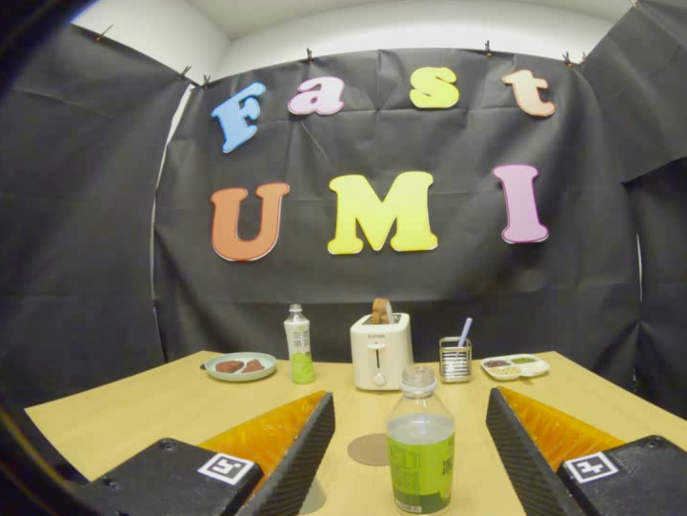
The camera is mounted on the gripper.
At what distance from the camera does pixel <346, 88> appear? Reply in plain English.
Looks like 1.067 meters.
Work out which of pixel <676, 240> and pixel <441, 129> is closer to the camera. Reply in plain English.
Pixel <676, 240> is nearer.
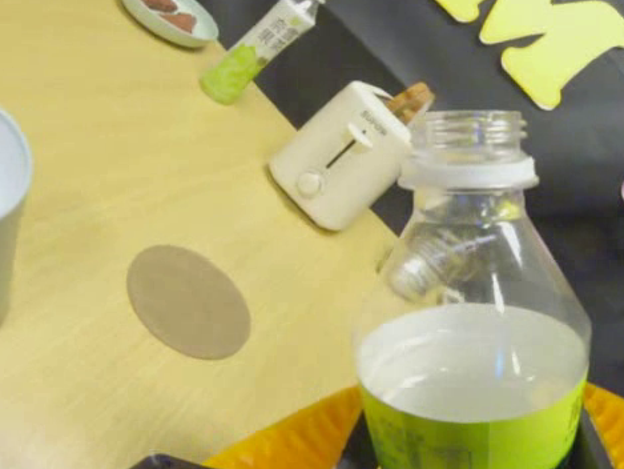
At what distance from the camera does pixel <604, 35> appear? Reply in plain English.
Looks like 0.585 meters.
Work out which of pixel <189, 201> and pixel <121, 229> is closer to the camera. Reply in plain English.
Pixel <121, 229> is nearer.
